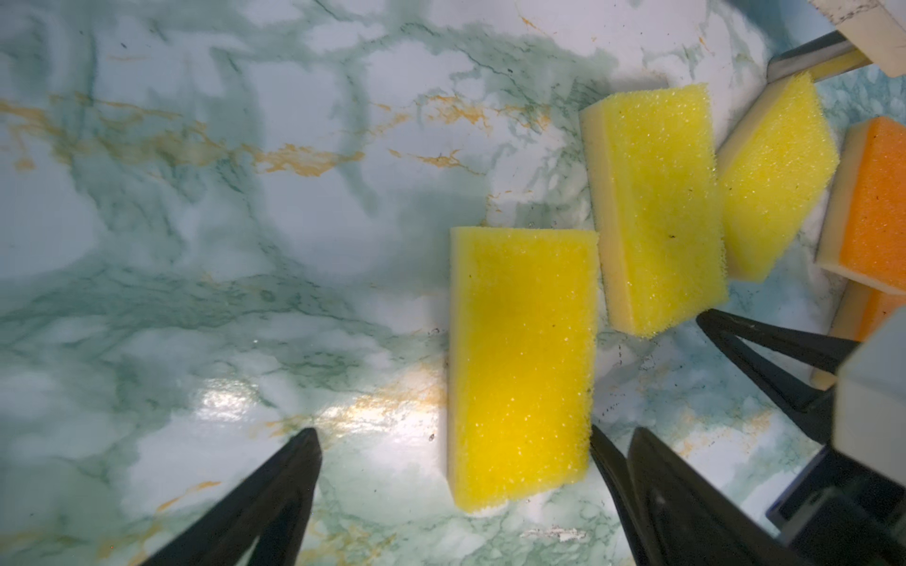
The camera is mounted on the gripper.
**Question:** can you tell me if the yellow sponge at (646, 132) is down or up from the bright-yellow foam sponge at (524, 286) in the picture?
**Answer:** Up.

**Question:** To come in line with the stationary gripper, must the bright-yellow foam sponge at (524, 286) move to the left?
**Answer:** Yes.

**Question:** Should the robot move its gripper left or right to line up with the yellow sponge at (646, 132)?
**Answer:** Right.

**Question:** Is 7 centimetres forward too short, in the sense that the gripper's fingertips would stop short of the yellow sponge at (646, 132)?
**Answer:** Yes.

